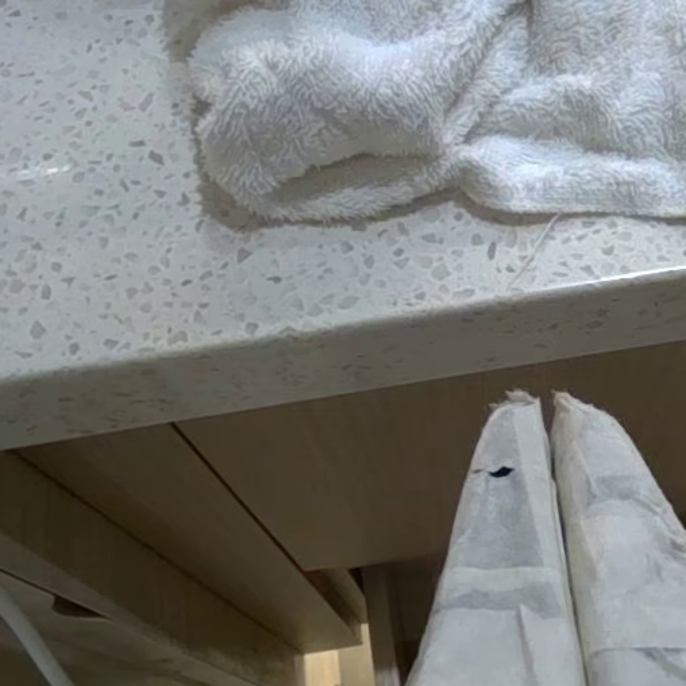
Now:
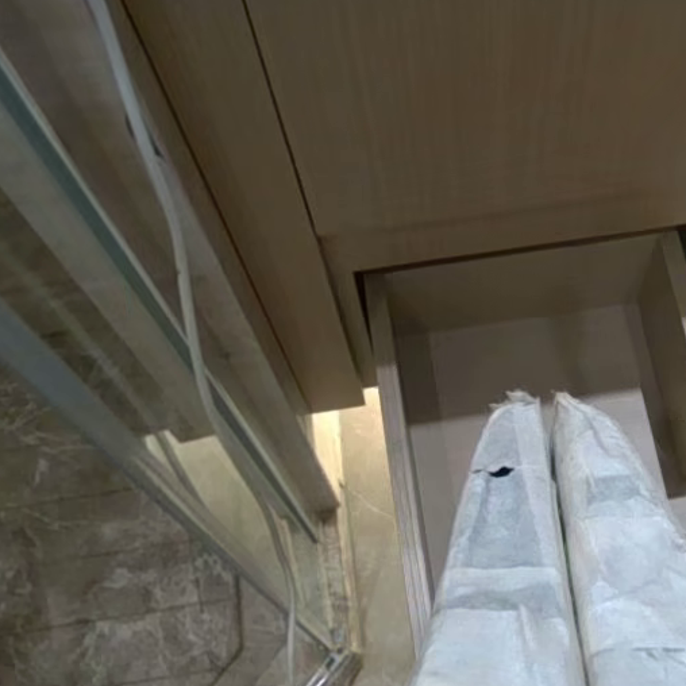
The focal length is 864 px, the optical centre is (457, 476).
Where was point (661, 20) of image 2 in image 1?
out of view
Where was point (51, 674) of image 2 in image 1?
out of view
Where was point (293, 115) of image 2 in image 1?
[269, 510]
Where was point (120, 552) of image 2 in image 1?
out of view
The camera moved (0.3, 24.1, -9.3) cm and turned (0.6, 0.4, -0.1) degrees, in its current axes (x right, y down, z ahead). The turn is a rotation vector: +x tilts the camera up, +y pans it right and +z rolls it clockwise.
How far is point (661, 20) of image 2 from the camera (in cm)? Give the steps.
Same point in image 1: out of view, so can't triangulate
Depth ≈ 49.7 cm
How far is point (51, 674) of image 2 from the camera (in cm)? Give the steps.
Same point in image 1: out of view, so can't triangulate
Depth ≈ 100.2 cm
